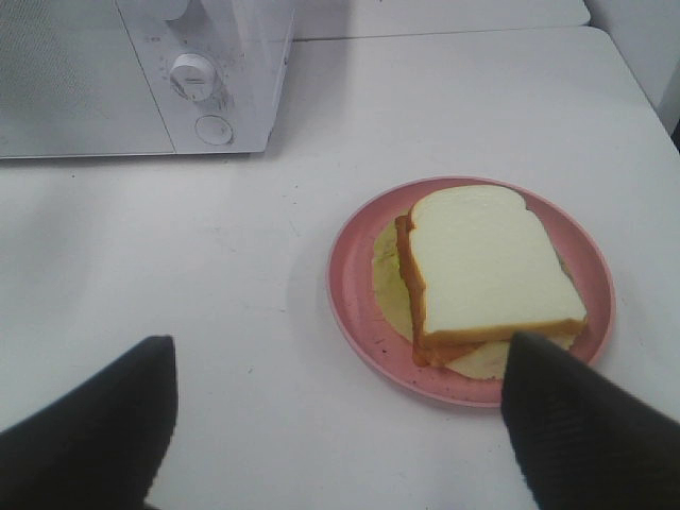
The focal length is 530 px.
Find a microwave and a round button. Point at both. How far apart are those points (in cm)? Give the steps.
Microwave: pixel (104, 77), depth ~ 47.3 cm
Round button: pixel (214, 130), depth ~ 51.0 cm
Gap across the image ~ 9.6 cm
Depth gap = 51.0 - 47.3 = 3.7 cm
Straight-line distance = sqrt(gap across the image**2 + depth gap**2) = sqrt(9.6**2 + 3.7**2) = 10.3 cm
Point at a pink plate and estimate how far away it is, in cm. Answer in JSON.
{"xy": [376, 342], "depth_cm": 39.5}
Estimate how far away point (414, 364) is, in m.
0.379
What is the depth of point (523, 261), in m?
0.376
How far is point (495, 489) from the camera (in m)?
0.328
